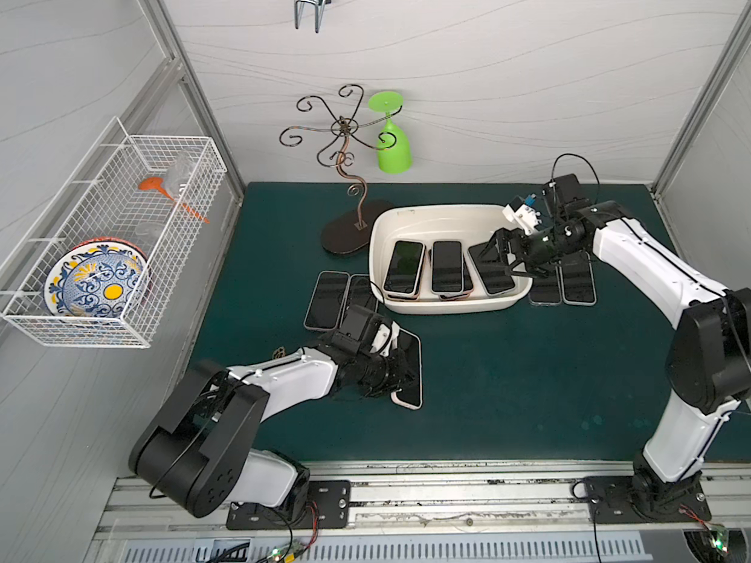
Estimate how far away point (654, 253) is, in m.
0.58
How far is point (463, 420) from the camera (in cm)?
84.1
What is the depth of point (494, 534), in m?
0.73
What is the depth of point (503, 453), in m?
0.80
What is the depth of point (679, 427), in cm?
58.1
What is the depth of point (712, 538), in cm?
73.3
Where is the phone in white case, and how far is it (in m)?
(539, 293), 1.012 m
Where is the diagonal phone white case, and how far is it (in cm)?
(577, 287), 100.8 cm
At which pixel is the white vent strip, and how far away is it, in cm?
(618, 546), 71.6 cm
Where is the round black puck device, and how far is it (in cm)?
(717, 548), 73.0 cm
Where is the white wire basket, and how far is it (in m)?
(98, 263), 0.631 m
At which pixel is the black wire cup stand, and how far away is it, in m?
(348, 125), 0.917 m
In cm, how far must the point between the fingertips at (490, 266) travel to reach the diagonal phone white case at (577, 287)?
26.2
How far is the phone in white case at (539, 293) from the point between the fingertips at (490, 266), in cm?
20.6
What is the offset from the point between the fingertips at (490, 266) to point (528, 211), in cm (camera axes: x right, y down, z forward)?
6.7, -10.7, -3.4
